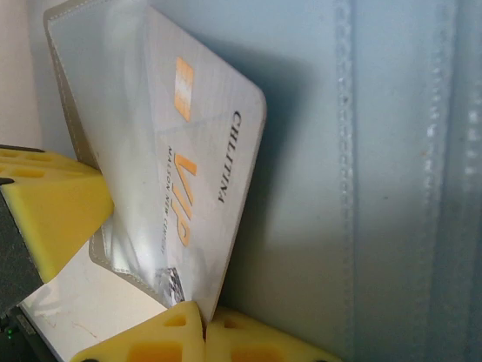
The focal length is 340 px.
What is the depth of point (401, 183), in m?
0.06
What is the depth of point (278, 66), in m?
0.07
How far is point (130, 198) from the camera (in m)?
0.12
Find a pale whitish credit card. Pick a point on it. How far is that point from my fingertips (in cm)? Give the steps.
Where the fingertips would meet: pixel (206, 322), depth ≈ 9.4 cm
Pale whitish credit card: pixel (208, 110), depth ≈ 7.2 cm
Ahead = object depth - fingertip depth = 7.2 - 9.4 = -2.2 cm
Right of the fingertips ≈ 0.0 cm
Down from the fingertips ≈ -5.2 cm
Straight-line distance = sqrt(ahead^2 + right^2 + down^2) = sqrt((-2.2)^2 + 0.0^2 + (-5.2)^2) = 5.6 cm
